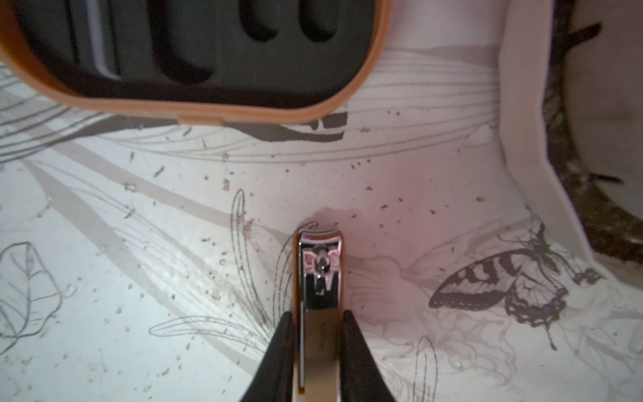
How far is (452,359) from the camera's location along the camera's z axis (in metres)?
0.105

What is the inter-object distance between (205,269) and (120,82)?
66mm

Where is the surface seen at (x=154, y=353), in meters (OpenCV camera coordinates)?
(-0.072, 0.065, 0.099)

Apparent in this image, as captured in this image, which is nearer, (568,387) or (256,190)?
(256,190)

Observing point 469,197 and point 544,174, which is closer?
point 544,174

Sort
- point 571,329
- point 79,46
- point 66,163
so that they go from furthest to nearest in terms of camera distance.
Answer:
point 571,329, point 66,163, point 79,46

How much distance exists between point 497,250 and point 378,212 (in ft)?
0.178

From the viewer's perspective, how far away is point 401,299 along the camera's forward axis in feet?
0.321

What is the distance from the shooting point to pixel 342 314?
0.086 meters

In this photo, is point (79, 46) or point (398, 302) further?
point (398, 302)

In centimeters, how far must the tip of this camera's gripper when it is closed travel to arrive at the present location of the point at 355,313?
1.7

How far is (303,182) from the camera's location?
3.43 inches

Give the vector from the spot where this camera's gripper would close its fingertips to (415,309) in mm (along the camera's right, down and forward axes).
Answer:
(43, -4, 4)

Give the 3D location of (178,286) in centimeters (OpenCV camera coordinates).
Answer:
(-5.7, 3.5, 9.4)

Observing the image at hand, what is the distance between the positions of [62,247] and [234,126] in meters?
0.083

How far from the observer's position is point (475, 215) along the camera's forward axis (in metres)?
0.092

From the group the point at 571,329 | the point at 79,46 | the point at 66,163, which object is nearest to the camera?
the point at 79,46

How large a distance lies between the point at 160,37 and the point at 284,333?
9.5cm

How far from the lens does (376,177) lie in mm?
88

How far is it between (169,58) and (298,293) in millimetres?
83

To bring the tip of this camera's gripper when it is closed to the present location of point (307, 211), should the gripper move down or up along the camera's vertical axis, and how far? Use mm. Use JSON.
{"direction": "up", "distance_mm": 45}

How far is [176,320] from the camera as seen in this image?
3.80 inches

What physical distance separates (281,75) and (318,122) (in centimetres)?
2.1

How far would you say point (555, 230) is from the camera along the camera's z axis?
86 millimetres

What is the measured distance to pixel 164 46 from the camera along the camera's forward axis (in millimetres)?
65

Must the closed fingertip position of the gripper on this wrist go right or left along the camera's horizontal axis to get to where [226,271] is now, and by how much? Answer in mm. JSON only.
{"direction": "left", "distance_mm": 38}

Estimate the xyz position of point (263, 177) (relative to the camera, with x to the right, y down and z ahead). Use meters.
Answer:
(-0.020, -0.007, 0.086)
